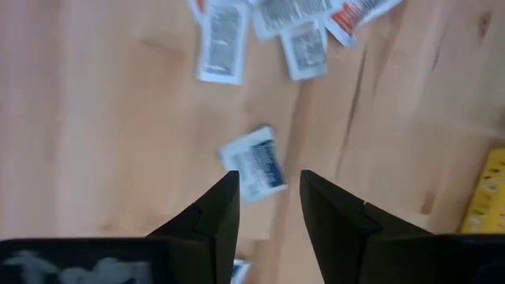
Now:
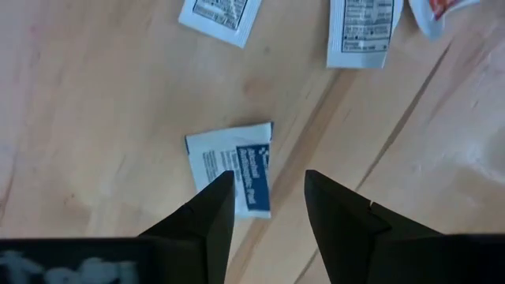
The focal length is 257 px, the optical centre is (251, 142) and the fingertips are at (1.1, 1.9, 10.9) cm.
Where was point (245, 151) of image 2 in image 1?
[259, 148]
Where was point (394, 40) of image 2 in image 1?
[329, 54]
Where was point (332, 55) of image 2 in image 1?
[294, 74]
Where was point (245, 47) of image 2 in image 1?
[241, 84]
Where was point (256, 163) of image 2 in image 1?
[267, 154]
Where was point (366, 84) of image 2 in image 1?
[321, 85]
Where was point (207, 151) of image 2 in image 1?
[234, 155]
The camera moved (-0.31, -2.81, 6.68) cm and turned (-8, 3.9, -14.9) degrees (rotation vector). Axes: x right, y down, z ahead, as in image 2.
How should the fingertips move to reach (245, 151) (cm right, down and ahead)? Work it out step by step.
Same point in image 1: (259, 148)
Lens distortion: small
Corrected for the turn = (259, 148) rotated by (8, -3.9, 14.9) degrees = (245, 112)
Parallax in y = 112 - 151 = -39 px
Pixels from centre = 112 - 142 = -30 px
Depth = (focal length × move down - pixels from centre × move ahead) / parallax = (257 × (-2.81) - (-30) × 6.68) / (-39) = (-722.17 - (-200.4)) / (-39) = -521.77 / (-39) = 13.4 cm
Right of the camera = (x - centre x) × depth / focal length = (245 - 251) × 13.4 / 257 = -0.3 cm
Down from the camera = (y - centre y) × depth / focal length = (151 - 142) × 13.4 / 257 = 0.5 cm
Offset = (right, down, depth) - fingertips = (-0.3, 0.5, 13.4) - (1.1, 1.9, 10.9) = (-1.4, -1.4, 2.5) cm
Between the fingers? no
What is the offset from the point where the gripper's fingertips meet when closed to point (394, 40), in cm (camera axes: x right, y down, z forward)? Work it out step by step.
Same point in image 1: (329, 54)
Lens distortion: small
Corrected for the turn = (329, 54) rotated by (8, -3.9, 14.9) degrees = (339, 37)
Parallax in x = 339 - 394 = -55 px
Pixels from centre = 339 - 251 = 88 px
Depth = (focal length × move right - pixels from centre × move ahead) / parallax = (257 × (-0.31) - 88 × 6.68) / (-55) = (-79.67 - 587.84) / (-55) = -667.51 / (-55) = 12.1 cm
Right of the camera = (x - centre x) × depth / focal length = (394 - 251) × 12.1 / 257 = 6.7 cm
Down from the camera = (y - centre y) × depth / focal length = (40 - 142) × 12.1 / 257 = -4.8 cm
Offset = (right, down, depth) - fingertips = (6.7, -4.8, 12.1) - (1.1, 1.9, 10.9) = (5.6, -6.7, 1.2) cm
Between the fingers? no
